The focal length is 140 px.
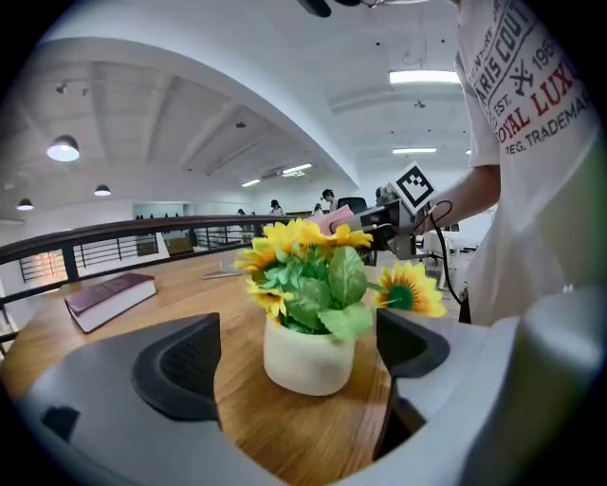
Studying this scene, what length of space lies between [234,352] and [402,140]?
5.157 m

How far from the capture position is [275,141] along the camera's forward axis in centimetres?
353.1

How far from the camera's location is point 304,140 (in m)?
1.881

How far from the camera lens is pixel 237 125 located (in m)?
2.250

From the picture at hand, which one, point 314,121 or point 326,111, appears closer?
point 314,121

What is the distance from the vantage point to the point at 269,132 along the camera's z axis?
3.114 meters

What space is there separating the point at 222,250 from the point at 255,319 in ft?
2.710

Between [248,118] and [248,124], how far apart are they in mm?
250

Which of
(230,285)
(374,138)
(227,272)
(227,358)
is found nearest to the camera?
(227,358)

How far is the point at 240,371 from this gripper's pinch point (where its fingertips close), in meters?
0.127

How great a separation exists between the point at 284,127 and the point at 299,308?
6.830ft

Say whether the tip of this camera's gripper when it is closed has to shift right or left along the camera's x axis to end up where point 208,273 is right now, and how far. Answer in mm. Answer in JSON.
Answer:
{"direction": "left", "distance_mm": 324}

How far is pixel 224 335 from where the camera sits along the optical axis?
18.4 centimetres

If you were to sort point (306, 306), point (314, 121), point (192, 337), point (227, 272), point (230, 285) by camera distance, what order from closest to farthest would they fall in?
point (192, 337), point (306, 306), point (230, 285), point (227, 272), point (314, 121)

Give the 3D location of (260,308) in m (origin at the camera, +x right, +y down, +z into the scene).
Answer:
(-0.079, 0.130, 0.263)

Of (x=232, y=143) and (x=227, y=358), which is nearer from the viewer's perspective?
(x=227, y=358)

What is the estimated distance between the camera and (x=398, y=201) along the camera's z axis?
7.54 inches

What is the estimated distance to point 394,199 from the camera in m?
0.204

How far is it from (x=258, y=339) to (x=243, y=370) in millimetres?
56

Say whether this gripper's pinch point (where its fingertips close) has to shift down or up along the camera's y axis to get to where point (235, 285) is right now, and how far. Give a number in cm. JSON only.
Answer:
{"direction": "down", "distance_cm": 6.3}

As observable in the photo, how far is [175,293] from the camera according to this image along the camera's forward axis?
0.291m

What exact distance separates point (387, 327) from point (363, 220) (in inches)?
7.15

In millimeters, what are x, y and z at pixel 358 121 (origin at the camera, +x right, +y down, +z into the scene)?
(1394, -2905, 2652)

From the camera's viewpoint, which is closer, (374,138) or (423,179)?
(423,179)

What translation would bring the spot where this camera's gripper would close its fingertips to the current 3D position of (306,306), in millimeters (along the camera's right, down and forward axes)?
(-3, -6, -8)

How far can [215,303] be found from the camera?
27.3 centimetres

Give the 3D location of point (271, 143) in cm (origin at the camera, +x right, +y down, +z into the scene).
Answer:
(-82.3, -287.0, 361.3)
